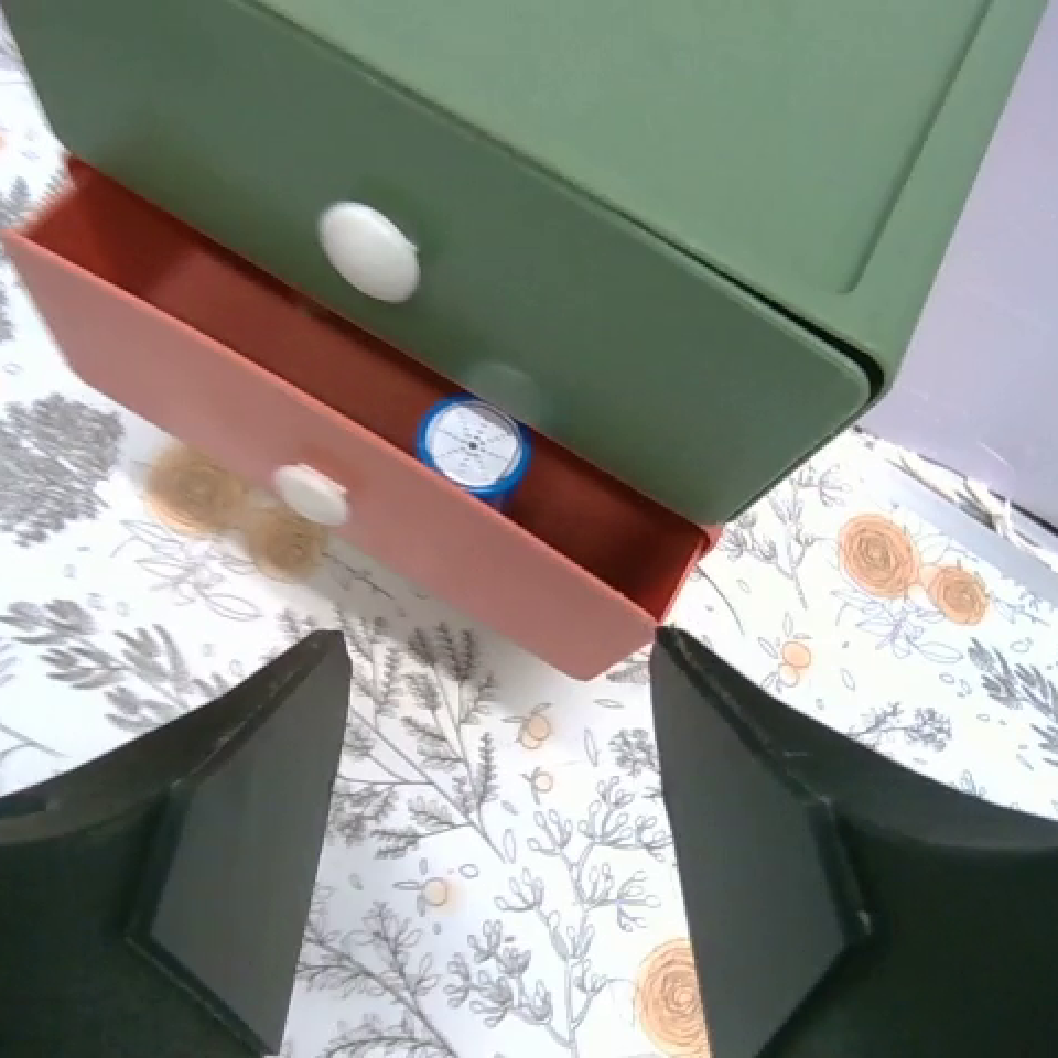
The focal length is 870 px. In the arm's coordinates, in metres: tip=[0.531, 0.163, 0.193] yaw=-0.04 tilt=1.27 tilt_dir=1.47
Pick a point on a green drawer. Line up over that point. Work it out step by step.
Green drawer: at (677, 214)
Where the gripper would land: (403, 779)
Gap right in the image ~ 0.022 m
Gap up in the image ~ 0.064 m
Image right, in the arm's axes = (cos(yaw), sin(yaw)) = (cos(-0.04), sin(-0.04)) = (0.999, -0.040)
Image up, in the arm's axes = (-sin(yaw), cos(yaw)) = (0.040, 0.999)
Move = gap right * image right + gap up * image up = 0.022 * (0.999, -0.040) + 0.064 * (0.040, 0.999) = (0.025, 0.063) m
Target = tip + move = (0.531, 0.163) + (0.025, 0.063) = (0.556, 0.226) m
Distance to move = sqrt(0.025**2 + 0.063**2) = 0.068 m
Lined up before the move (within 0.02 m)? 0.068 >= 0.02, so no
